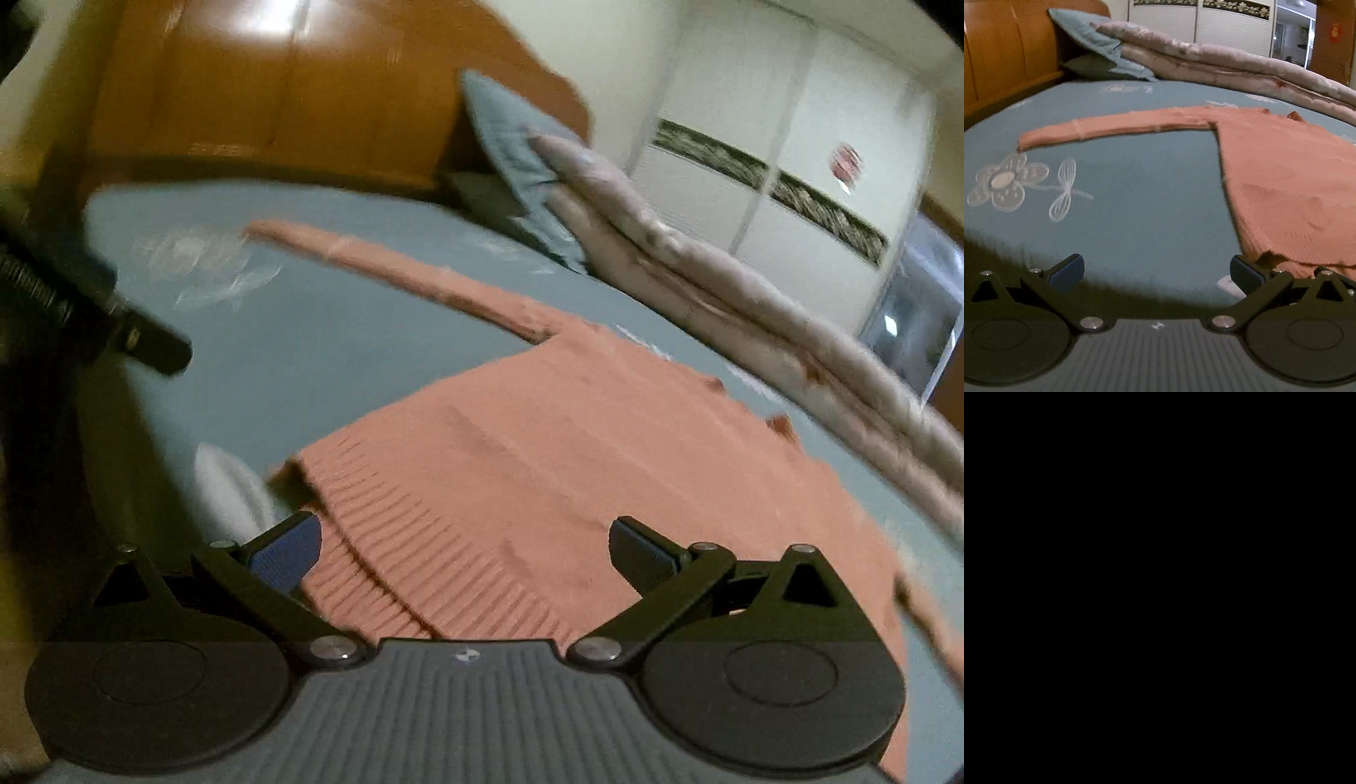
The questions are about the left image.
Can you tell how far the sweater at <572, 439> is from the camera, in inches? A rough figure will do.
About 12 in from the camera.
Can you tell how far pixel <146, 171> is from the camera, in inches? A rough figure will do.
About 21 in from the camera.
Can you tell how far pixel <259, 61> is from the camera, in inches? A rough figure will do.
About 22 in from the camera.
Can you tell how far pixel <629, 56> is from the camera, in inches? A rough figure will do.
About 63 in from the camera.
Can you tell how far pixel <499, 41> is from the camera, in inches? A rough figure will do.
About 38 in from the camera.
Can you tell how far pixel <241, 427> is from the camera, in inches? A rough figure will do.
About 9 in from the camera.
